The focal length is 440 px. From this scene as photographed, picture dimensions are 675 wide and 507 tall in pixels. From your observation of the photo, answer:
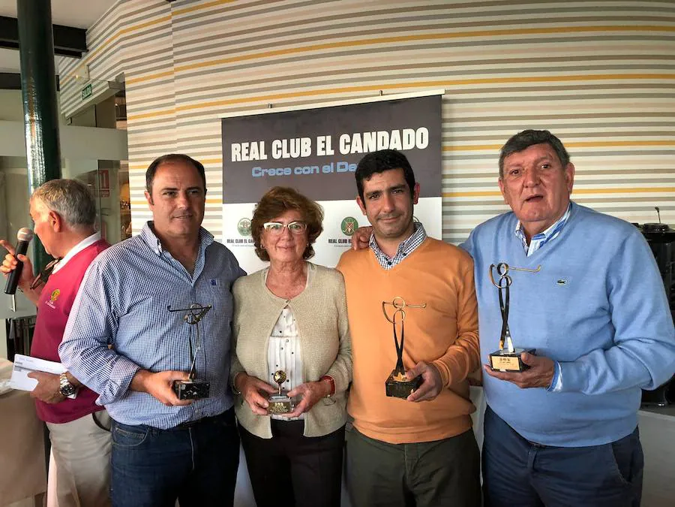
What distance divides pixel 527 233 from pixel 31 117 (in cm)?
444

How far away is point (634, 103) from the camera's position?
12.5ft

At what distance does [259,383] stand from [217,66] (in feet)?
13.9

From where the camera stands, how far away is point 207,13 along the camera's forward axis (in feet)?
16.6

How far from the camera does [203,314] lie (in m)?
1.92

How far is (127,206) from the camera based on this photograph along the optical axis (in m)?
6.22

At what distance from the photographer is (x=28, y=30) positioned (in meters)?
4.16

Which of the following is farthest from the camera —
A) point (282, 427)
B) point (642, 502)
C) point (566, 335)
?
point (642, 502)

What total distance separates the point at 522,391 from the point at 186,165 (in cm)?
175

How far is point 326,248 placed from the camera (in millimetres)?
4500

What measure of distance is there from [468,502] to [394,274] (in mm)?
1039

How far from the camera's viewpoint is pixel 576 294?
170 centimetres

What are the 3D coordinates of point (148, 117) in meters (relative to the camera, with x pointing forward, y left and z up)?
(5.77, 2.45, 1.76)

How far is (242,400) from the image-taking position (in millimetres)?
2125

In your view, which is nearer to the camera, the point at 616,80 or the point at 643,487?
the point at 643,487

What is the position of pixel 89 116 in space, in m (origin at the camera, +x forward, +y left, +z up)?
(6.93, 3.87, 2.13)

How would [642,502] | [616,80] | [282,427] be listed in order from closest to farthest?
[282,427], [642,502], [616,80]

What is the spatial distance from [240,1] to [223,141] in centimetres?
153

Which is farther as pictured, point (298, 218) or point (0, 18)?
point (0, 18)

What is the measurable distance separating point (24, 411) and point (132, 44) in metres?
5.01

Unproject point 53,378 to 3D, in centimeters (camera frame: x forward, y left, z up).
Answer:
(210, 134, -59)

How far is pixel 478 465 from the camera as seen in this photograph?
80.4 inches

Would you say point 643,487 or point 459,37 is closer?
point 643,487
